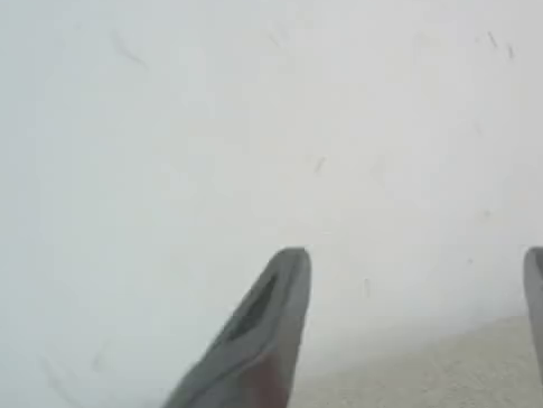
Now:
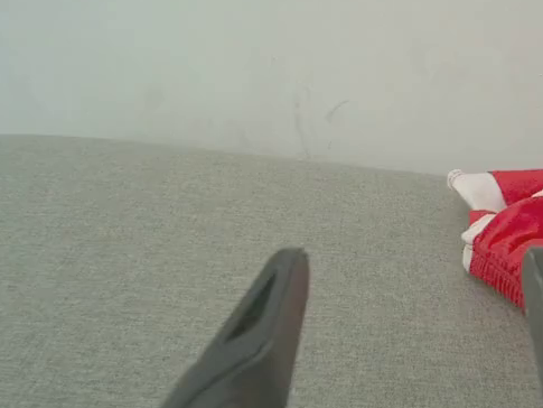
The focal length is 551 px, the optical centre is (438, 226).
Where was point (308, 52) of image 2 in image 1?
[34, 308]
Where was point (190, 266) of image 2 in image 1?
out of view
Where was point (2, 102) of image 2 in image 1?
out of view
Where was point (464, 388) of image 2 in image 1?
out of view
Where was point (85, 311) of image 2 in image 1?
out of view
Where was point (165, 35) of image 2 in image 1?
out of view
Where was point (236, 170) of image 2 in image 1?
out of view
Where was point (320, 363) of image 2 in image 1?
out of view
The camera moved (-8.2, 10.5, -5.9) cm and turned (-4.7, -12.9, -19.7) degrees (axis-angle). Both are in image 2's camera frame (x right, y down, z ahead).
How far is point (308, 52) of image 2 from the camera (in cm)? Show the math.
In image 1: (34, 308)
Lens distortion: too large to triangulate
Estimated depth: about 53.0 cm
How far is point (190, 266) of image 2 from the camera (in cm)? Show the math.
In image 1: out of view, so can't triangulate
Estimated depth: about 28.9 cm
